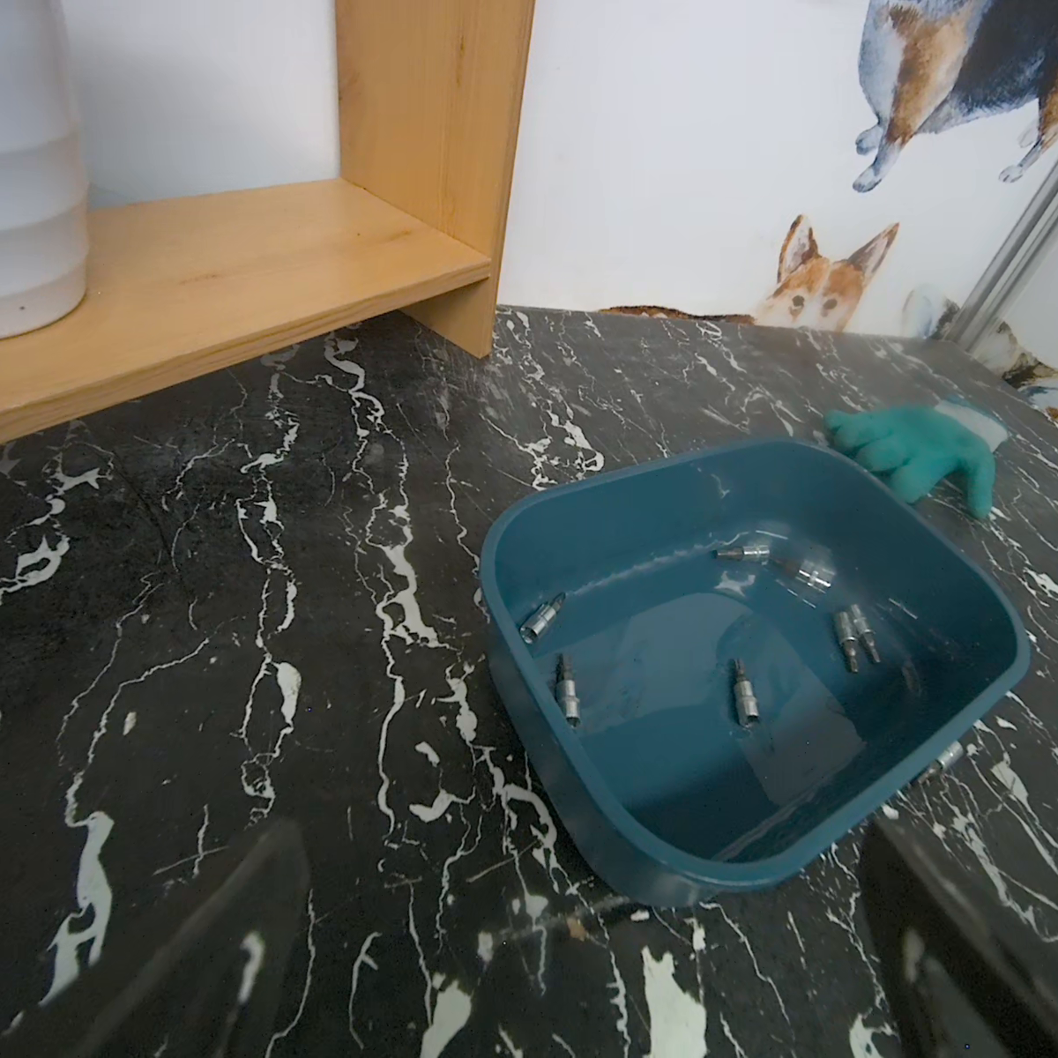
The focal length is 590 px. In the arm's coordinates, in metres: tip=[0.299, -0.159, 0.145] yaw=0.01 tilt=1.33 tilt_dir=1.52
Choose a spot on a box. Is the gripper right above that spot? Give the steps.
Box: at (676, 750)
Going straight down, the gripper lands at: (479, 1037)
Error right in the picture: about 0.074 m
Error up in the picture: about 0.096 m
Picture right, in the arm's axes = (cos(yaw), sin(yaw)) = (cos(0.01), sin(0.01)) = (1.000, 0.010)
Picture up, in the arm's axes = (-sin(yaw), cos(yaw)) = (-0.010, 1.000)
Move = error right * picture right + error up * picture up = 0.074 * (1.000, 0.010) + 0.096 * (-0.010, 1.000) = (0.073, 0.097) m
Target = tip + move = (0.299, -0.159) + (0.073, 0.097) = (0.372, -0.062) m
Distance to move = sqrt(0.073^2 + 0.097^2) = 0.121 m
Lined up (within 0.02 m)? 0.121 >= 0.02, so no
